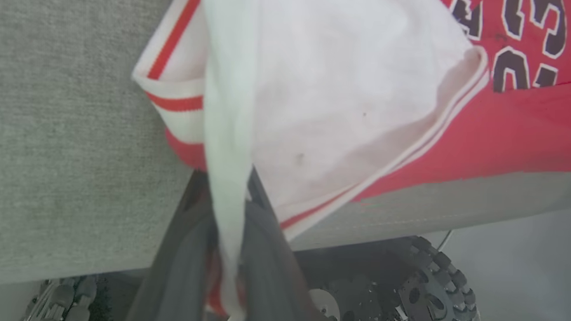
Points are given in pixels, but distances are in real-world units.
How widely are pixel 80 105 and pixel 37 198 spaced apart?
0.037 m

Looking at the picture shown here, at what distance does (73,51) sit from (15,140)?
0.117 ft

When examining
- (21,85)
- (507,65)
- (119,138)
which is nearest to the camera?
(21,85)

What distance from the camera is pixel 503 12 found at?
0.663 feet

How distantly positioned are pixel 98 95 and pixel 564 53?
29.8 cm

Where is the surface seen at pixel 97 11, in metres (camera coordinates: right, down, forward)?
(-0.063, -0.050, 0.092)

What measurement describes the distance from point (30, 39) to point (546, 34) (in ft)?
0.972

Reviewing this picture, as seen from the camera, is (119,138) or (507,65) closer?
(119,138)

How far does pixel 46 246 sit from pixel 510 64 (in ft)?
0.890

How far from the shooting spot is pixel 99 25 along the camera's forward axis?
94mm

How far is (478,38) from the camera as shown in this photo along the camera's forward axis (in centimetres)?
19.5

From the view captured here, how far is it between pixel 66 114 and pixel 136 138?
25 mm

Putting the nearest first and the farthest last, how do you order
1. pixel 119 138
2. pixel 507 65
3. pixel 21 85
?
pixel 21 85, pixel 119 138, pixel 507 65

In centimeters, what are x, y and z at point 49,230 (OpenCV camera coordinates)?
(-8.7, 2.6, 10.4)

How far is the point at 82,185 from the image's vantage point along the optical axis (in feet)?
0.348

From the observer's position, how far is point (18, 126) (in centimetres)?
9.0

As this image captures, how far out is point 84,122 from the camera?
100mm

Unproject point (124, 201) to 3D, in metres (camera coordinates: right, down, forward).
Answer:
(-0.064, 0.016, 0.117)

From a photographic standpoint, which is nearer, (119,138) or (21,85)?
(21,85)

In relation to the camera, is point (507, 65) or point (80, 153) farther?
point (507, 65)

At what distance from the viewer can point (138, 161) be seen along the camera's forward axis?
115mm

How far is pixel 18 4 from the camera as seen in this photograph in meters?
0.081

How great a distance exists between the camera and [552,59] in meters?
0.231
